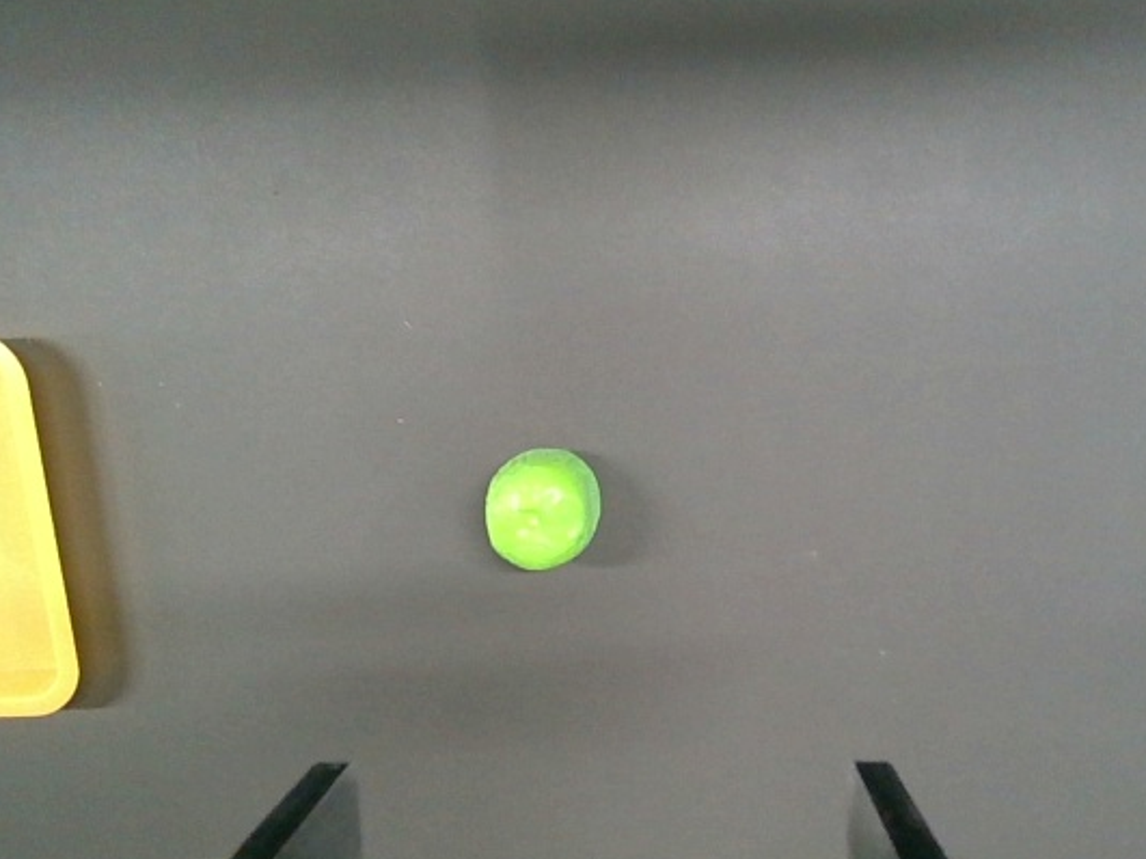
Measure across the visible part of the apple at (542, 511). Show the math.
Actual size ≈ 7.5 cm
Edge pixels: (542, 450), (542, 570)
Apparent size = 570 - 450 = 120 px
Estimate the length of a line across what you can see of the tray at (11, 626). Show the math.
Actual size ≈ 25.5 cm
Edge pixels: (14, 352), (14, 717)
Apparent size = 717 - 352 = 365 px
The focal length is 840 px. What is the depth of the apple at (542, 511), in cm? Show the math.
Distance = focal length · actual size / apparent size = 840 · 7.5 / 120 = 52.5 cm
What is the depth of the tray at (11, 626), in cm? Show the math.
Distance = focal length · actual size / apparent size = 840 · 25.5 / 365 = 58.7 cm
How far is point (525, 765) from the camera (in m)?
0.60
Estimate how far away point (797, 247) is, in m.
0.53
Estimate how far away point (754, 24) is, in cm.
50.7
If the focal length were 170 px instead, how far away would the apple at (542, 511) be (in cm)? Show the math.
Distance = focal length · actual size / apparent size = 170 · 7.5 / 120 = 10.6 cm
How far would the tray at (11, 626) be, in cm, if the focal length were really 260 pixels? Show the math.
Distance = focal length · actual size / apparent size = 260 · 25.5 / 365 = 18.2 cm
